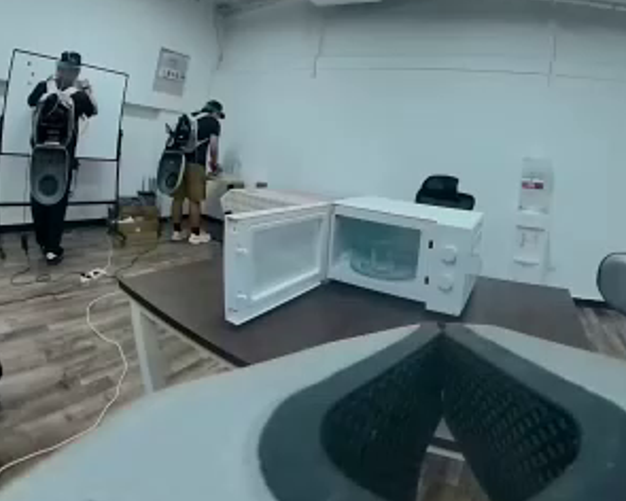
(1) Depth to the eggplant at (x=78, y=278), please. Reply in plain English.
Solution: I can't answer that: there isn't an eggplant in the photo.
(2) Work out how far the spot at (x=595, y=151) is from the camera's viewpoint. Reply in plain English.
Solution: The z-distance from the camera to the spot at (x=595, y=151) is 1.91 metres.
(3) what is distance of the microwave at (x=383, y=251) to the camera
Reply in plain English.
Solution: The microwave at (x=383, y=251) is at a depth of 1.02 metres.
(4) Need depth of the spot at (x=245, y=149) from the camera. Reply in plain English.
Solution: The spot at (x=245, y=149) appears at a camera distance of 4.28 metres.
